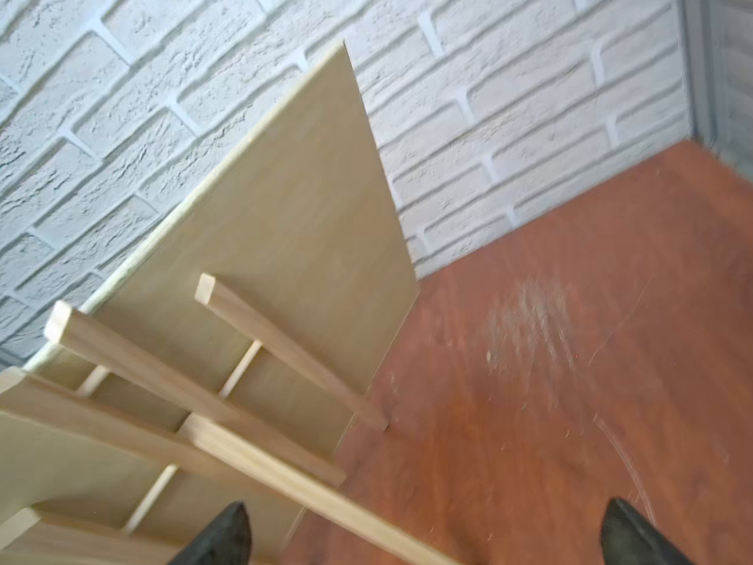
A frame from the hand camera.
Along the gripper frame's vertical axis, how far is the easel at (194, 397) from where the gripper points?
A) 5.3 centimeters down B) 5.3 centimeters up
A
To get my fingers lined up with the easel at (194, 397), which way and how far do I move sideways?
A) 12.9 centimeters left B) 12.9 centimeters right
A
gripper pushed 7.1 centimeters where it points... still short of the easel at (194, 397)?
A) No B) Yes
B
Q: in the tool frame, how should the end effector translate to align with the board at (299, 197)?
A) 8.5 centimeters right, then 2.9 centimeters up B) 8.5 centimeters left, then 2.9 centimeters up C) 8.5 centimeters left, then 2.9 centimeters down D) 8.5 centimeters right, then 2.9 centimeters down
B
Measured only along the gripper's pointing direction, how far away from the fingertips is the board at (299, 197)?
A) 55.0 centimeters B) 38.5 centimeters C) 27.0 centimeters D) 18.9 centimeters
D
